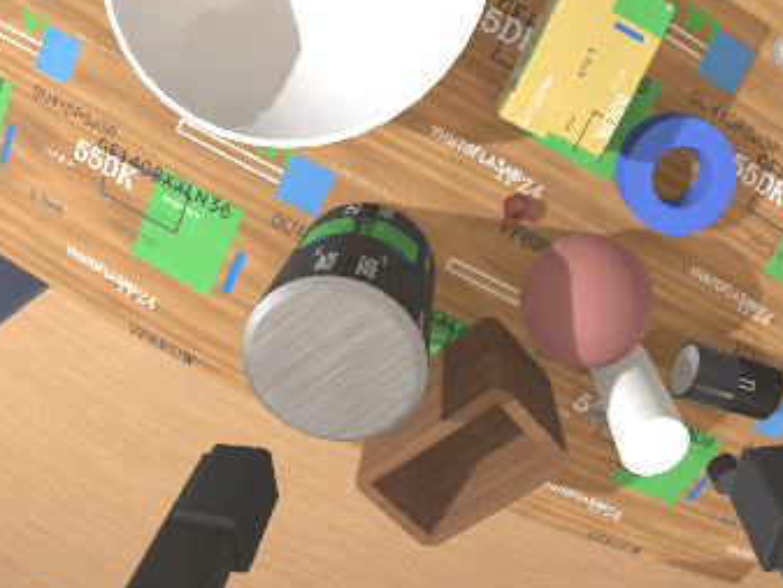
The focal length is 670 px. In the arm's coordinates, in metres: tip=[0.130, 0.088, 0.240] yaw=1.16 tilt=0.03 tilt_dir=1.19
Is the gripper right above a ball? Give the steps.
Ball: pixel (586, 300)
Spot straight below the gripper: (472, 168)
Offset right in the picture ≈ 0.049 m
Offset up in the picture ≈ -0.045 m
Picture right, in the arm's axes = (cos(yaw), sin(yaw)) = (cos(1.16), sin(1.16)) = (0.399, 0.917)
Picture up, in the arm's axes = (-sin(yaw), cos(yaw)) = (-0.917, 0.399)
Move = offset right × picture right + offset up × picture up = 0.049 × (0.399, 0.917) + (-0.045) × (-0.917, 0.399) = (0.061, 0.027) m
Goal = tip + move = (0.130, 0.088) + (0.061, 0.027) = (0.191, 0.115) m
Length of the move = √(0.061² + 0.027²) = 0.067 m
Lined up (within 0.02 m)? 0.067 ≥ 0.02, so no
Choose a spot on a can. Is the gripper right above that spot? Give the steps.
Can: pixel (345, 326)
Spot straight below the gripper: (472, 168)
Offset right in the picture ≈ -0.049 m
Offset up in the picture ≈ -0.035 m
Picture right, in the arm's axes = (cos(yaw), sin(yaw)) = (cos(1.16), sin(1.16)) = (0.399, 0.917)
Picture up, in the arm's axes = (-sin(yaw), cos(yaw)) = (-0.917, 0.399)
Move = offset right × picture right + offset up × picture up = -0.049 × (0.399, 0.917) + (-0.035) × (-0.917, 0.399) = (0.013, -0.059) m
Goal = tip + move = (0.130, 0.088) + (0.013, -0.059) = (0.143, 0.029) m
Length of the move = √(0.013² + (-0.059)²) = 0.060 m
Lined up (within 0.02 m)? 0.060 ≥ 0.02, so no
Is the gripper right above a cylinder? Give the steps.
Cylinder: pixel (642, 414)
Spot straight below the gripper: (472, 168)
Offset right in the picture ≈ 0.078 m
Offset up in the picture ≈ -0.099 m
Picture right, in the arm's axes = (cos(yaw), sin(yaw)) = (cos(1.16), sin(1.16)) = (0.399, 0.917)
Picture up, in the arm's axes = (-sin(yaw), cos(yaw)) = (-0.917, 0.399)
Move = offset right × picture right + offset up × picture up = 0.078 × (0.399, 0.917) + (-0.099) × (-0.917, 0.399) = (0.122, 0.032) m
Goal = tip + move = (0.130, 0.088) + (0.122, 0.032) = (0.252, 0.120) m
Length of the move = √(0.122² + 0.032²) = 0.126 m
Lined up (within 0.02 m)? 0.126 ≥ 0.02, so no
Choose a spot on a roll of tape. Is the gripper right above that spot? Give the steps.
Roll of tape: pixel (700, 191)
Spot straight below the gripper: (472, 168)
Offset right in the picture ≈ 0.117 m
Offset up in the picture ≈ -0.009 m
Picture right, in the arm's axes = (cos(yaw), sin(yaw)) = (cos(1.16), sin(1.16)) = (0.399, 0.917)
Picture up, in the arm's axes = (-sin(yaw), cos(yaw)) = (-0.917, 0.399)
Move = offset right × picture right + offset up × picture up = 0.117 × (0.399, 0.917) + (-0.009) × (-0.917, 0.399) = (0.055, 0.104) m
Goal = tip + move = (0.130, 0.088) + (0.055, 0.104) = (0.185, 0.192) m
Length of the move = √(0.055² + 0.104²) = 0.118 m
Lined up (within 0.02 m)? 0.118 ≥ 0.02, so no
